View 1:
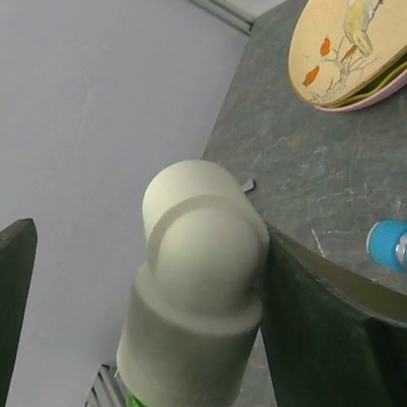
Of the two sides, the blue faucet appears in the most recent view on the right.
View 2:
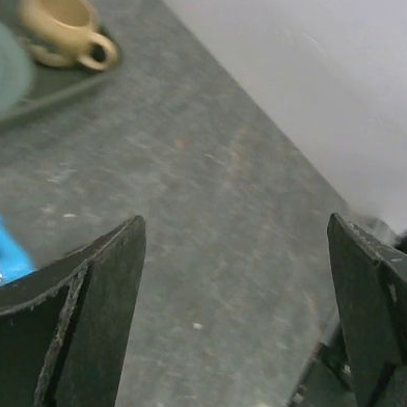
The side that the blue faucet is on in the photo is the left.
